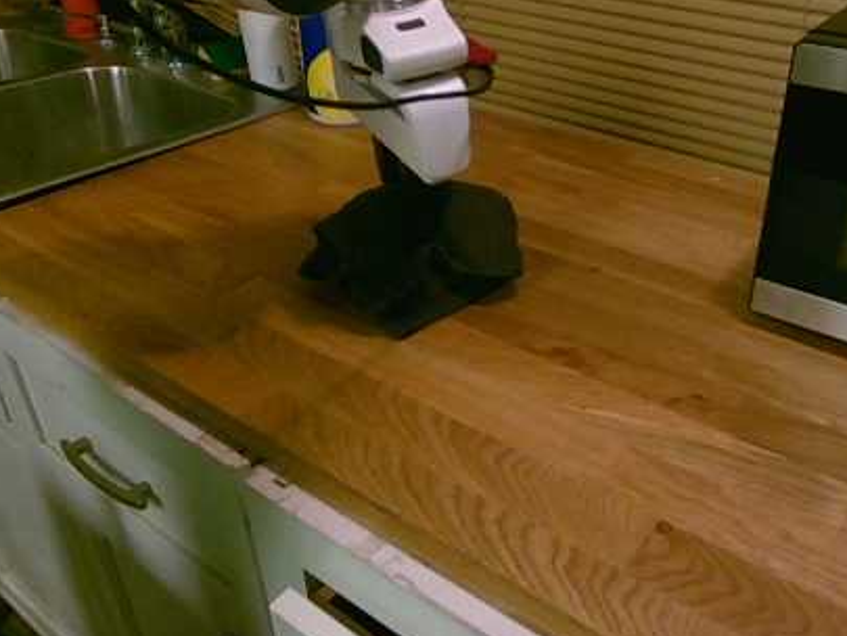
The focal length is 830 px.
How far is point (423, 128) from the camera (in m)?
0.58
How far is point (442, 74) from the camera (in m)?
0.59
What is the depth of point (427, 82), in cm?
58.3
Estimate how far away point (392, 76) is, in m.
0.57
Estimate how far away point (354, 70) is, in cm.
63.4
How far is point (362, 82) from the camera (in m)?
0.68
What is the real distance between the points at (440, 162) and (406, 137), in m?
0.04
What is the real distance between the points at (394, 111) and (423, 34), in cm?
6.8
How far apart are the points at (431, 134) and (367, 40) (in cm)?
7.9
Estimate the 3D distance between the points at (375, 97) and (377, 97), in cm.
0.3
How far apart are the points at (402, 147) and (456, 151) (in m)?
0.05
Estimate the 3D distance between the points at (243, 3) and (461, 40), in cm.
14.7
